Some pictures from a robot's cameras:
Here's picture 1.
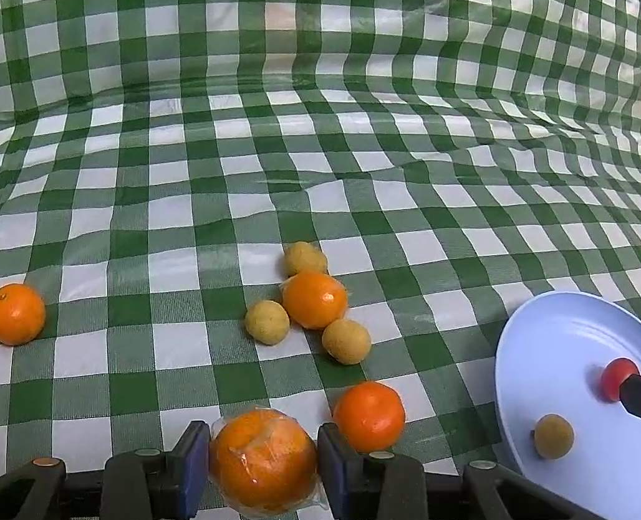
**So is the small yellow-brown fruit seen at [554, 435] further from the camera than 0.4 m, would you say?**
no

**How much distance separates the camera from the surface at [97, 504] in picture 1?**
0.08 m

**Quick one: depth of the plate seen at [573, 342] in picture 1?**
0.31 m

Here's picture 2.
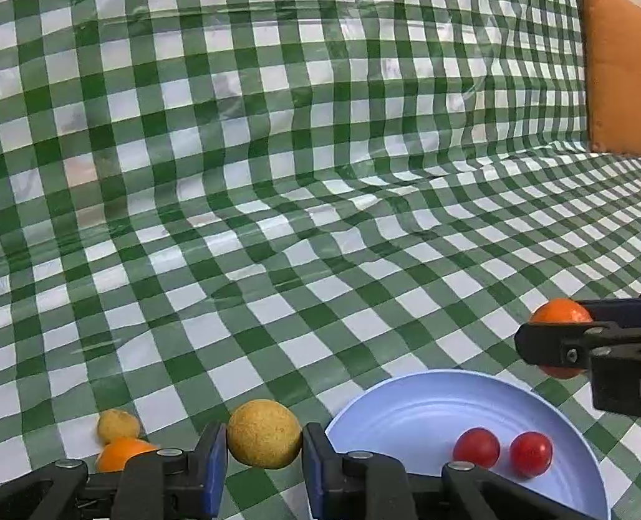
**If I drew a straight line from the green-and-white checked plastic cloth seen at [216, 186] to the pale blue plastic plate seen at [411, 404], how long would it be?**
0.36 m

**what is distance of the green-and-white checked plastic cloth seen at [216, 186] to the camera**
0.56 m

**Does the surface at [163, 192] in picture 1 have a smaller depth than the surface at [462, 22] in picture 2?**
yes

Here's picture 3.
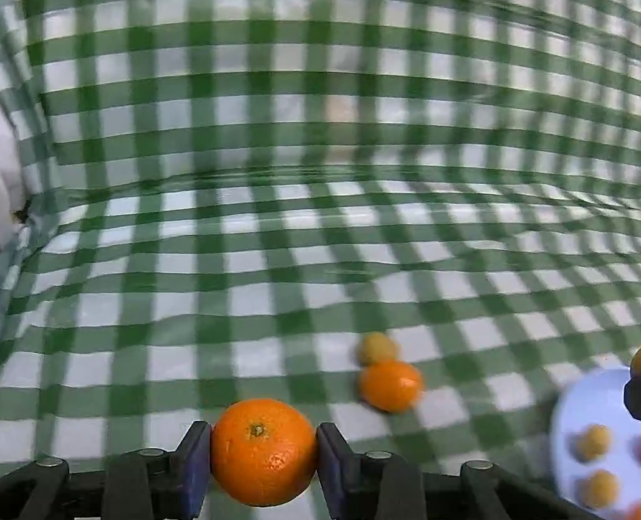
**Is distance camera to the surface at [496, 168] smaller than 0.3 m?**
no

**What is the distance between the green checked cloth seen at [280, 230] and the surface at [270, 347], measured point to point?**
0.16 m

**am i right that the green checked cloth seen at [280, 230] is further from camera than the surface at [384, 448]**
yes

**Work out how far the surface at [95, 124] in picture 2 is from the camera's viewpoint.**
0.45 m

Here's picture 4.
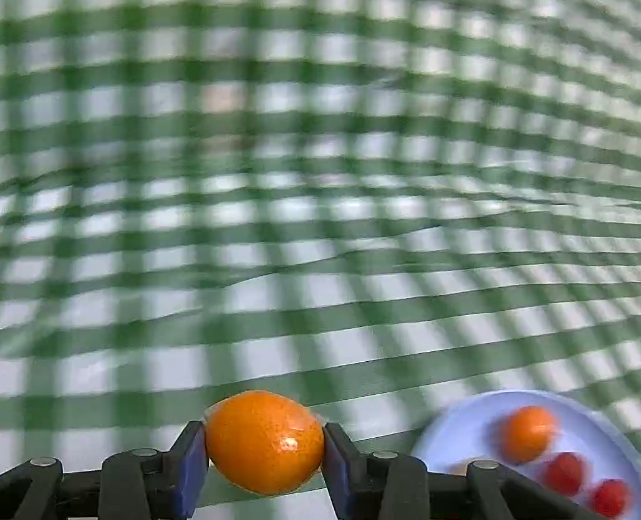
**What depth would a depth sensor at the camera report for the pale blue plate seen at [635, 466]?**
0.26 m

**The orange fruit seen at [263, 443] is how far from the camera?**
0.13 m

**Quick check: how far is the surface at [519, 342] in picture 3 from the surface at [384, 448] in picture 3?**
0.16 m

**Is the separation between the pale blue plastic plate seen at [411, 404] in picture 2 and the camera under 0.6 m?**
yes

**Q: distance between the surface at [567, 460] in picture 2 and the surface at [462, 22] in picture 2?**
0.68 m

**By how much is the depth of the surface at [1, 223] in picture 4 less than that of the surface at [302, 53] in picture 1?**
0.11 m

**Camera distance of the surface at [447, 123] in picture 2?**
0.71 m

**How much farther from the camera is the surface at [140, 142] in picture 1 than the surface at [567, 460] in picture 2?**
0.13 m

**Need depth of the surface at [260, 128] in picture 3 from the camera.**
0.50 m

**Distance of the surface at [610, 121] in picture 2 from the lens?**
0.92 m

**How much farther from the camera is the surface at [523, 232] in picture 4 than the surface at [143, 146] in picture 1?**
0.12 m

